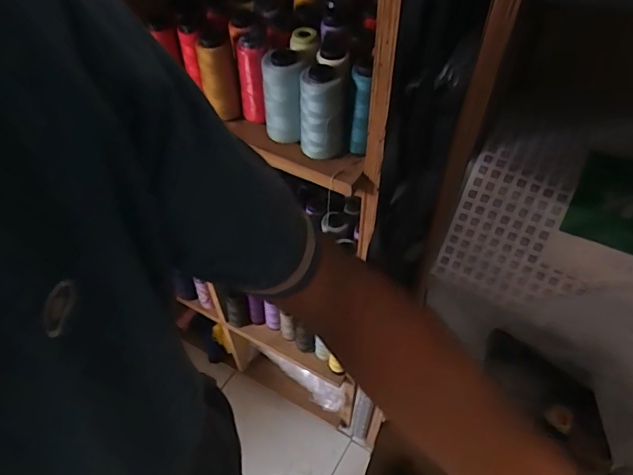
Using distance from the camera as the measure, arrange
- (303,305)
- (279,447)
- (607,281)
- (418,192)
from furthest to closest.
(279,447)
(418,192)
(607,281)
(303,305)

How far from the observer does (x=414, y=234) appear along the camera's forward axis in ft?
2.03

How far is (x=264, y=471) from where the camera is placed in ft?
4.37

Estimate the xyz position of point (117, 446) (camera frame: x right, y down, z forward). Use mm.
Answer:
(-109, 115, 261)

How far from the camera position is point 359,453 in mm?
1306

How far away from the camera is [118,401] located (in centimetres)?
25.2

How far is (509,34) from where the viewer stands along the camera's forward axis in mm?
328

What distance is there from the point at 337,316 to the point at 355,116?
310 mm

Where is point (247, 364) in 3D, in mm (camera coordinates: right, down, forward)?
(-199, 365, 1362)

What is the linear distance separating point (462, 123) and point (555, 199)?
114 mm

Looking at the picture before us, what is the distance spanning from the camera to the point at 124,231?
21.3 cm

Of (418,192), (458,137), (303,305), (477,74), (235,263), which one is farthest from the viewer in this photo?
(418,192)

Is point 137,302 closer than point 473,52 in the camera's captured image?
Yes

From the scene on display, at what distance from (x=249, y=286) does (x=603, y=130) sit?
0.42 meters

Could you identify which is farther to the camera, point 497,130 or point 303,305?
point 497,130

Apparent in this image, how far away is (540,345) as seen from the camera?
469 mm

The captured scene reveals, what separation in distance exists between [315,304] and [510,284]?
258mm

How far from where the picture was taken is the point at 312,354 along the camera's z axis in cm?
109.2

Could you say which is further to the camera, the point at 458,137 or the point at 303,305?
the point at 458,137

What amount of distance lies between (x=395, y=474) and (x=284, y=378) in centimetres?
80.0

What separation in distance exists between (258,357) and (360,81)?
3.256ft

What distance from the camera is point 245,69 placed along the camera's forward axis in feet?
1.89

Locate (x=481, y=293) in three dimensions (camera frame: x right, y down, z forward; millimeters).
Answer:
(173, 59, 499)
